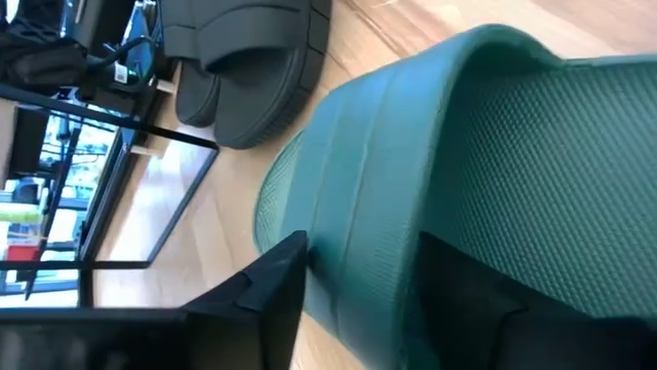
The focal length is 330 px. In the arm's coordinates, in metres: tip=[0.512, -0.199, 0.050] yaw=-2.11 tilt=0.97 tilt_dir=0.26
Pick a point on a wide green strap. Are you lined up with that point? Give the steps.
Wide green strap: pixel (390, 206)
Spot straight below the gripper: (362, 246)
Gap right in the image ≈ 0.022 m
Gap up in the image ≈ 0.008 m
Image right, in the arm's axes = (cos(yaw), sin(yaw)) = (cos(-2.11), sin(-2.11)) = (-0.513, -0.858)
Image up, in the arm's axes = (-sin(yaw), cos(yaw)) = (0.858, -0.513)
Move = gap right × image right + gap up × image up = 0.022 × (-0.513, -0.858) + 0.008 × (0.858, -0.513) = (-0.004, -0.023) m
New position = tip + move = (0.512, -0.199) + (-0.004, -0.023) = (0.508, -0.222) m
Length of the move = √((-0.004)² + (-0.023)²) = 0.023 m
Lined up (within 0.02 m)? 0.023 ≥ 0.02, so no
